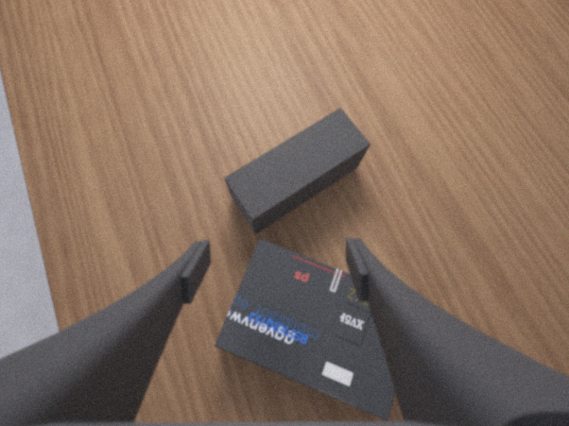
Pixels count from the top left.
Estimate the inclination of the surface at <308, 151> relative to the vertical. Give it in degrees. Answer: 90
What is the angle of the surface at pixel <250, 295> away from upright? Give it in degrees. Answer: 90
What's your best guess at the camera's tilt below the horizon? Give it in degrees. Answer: 75
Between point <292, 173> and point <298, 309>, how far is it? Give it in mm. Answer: 128
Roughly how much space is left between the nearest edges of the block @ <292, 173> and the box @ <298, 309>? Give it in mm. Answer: 15
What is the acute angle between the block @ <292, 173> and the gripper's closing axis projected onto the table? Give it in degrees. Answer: 34
